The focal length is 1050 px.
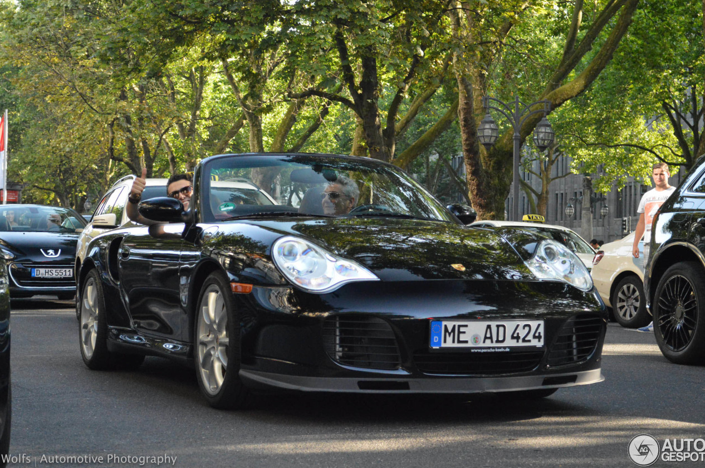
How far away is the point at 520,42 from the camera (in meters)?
22.1

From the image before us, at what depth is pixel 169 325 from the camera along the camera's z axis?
6.11 meters

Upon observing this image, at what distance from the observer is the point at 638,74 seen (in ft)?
117

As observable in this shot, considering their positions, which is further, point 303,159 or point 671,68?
point 671,68

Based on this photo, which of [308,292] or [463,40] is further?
[463,40]

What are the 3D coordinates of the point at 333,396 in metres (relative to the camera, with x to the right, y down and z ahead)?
(-0.11, 0.92, 5.92)

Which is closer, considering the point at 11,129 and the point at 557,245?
the point at 557,245

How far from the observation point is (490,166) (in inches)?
975

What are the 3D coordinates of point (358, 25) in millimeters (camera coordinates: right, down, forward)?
(104, -3693, 18592)

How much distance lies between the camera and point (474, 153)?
2312 centimetres

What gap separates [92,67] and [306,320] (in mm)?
24597

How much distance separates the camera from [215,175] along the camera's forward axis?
625 cm

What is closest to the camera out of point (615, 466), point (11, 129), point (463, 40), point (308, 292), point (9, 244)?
point (615, 466)

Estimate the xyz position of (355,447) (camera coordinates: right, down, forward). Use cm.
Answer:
(1, 92, 450)

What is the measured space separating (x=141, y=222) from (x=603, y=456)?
3.90m

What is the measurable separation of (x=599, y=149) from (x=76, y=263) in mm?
40182

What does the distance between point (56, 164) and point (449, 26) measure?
125 ft

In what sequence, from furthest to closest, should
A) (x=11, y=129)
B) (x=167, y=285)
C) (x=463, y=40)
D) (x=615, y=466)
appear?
(x=11, y=129), (x=463, y=40), (x=167, y=285), (x=615, y=466)

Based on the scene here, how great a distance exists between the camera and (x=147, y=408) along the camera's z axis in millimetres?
5638

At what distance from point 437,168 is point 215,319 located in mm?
53240

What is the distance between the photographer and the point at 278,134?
3069cm

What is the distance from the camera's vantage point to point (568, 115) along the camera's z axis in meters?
47.8

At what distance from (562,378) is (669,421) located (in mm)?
586
